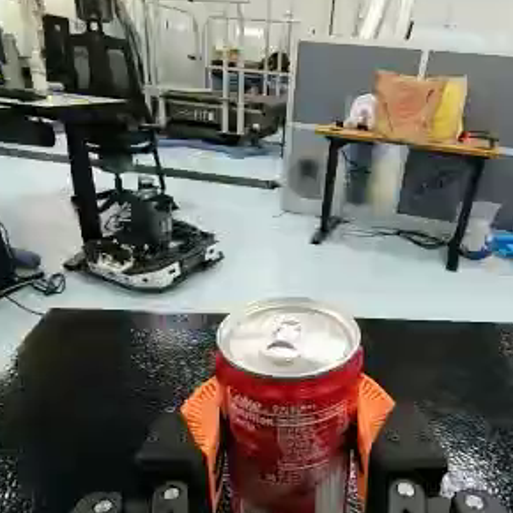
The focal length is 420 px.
The brown bag at [407, 101] — how wide is it in reality?

approximately 29.4 cm

What distance is there between the brown bag at [407, 101] and the can at [290, 352]?

approximately 235.9 cm

How far off is the can from whoever took this picture?

approximately 15.6 cm

